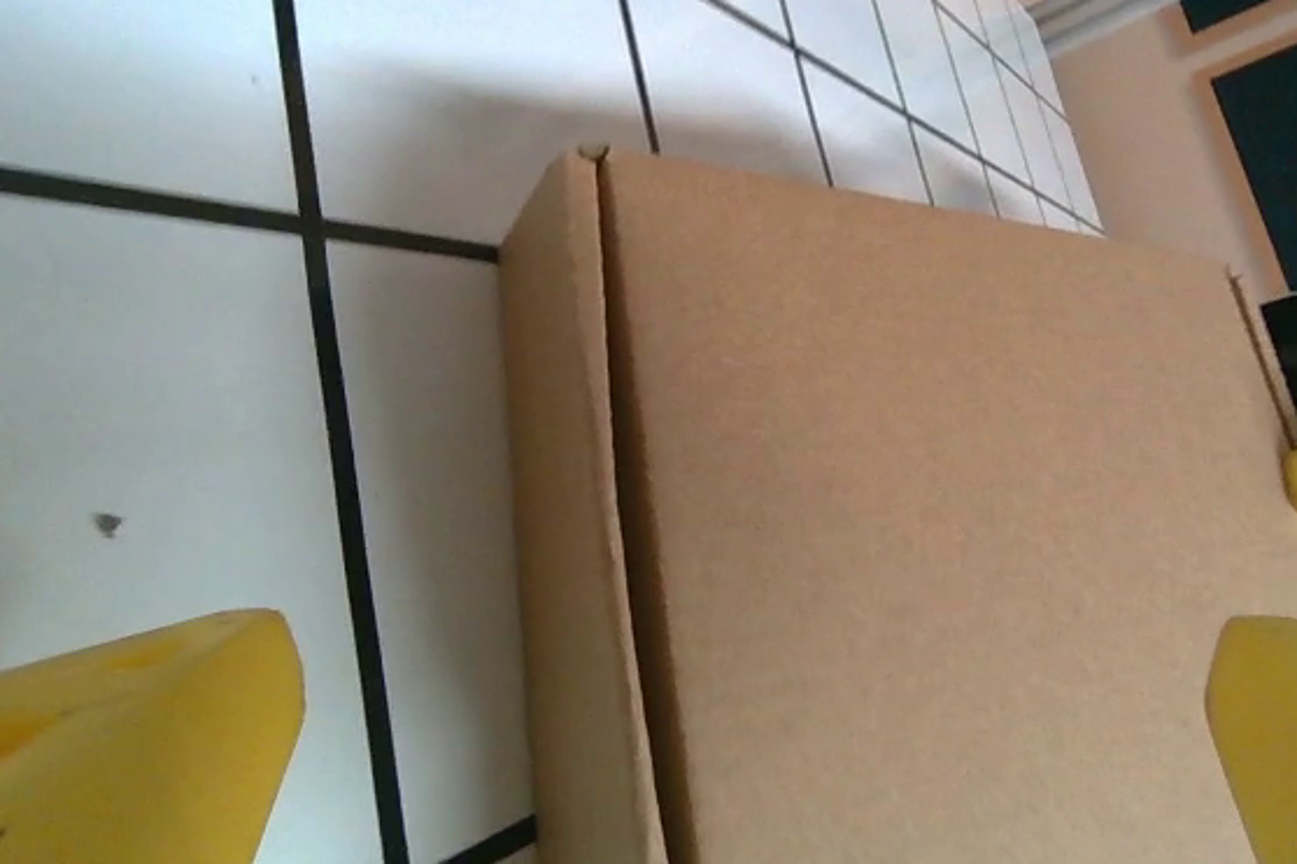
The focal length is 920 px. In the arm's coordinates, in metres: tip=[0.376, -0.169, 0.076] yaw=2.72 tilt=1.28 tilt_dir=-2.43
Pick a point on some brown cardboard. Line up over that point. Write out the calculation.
Brown cardboard: pixel (902, 506)
Going straight down, the gripper lands at: (348, 730)
Error right in the image ≈ 0.058 m
Error up in the image ≈ 0.038 m
Image right, in the arm's axes = (cos(yaw), sin(yaw)) = (cos(2.72), sin(2.72)) = (-0.912, 0.409)
Image up, in the arm's axes = (-sin(yaw), cos(yaw)) = (-0.409, -0.912)
Move = error right * image right + error up * image up = 0.058 * (-0.912, 0.409) + 0.038 * (-0.409, -0.912) = (-0.068, -0.011) m
New position = tip + move = (0.376, -0.169) + (-0.068, -0.011) = (0.308, -0.180) m
Distance to move = sqrt((-0.068)^2 + (-0.011)^2) = 0.069 m
Lined up before moving (within 0.02 m)? 0.069 >= 0.02, so no
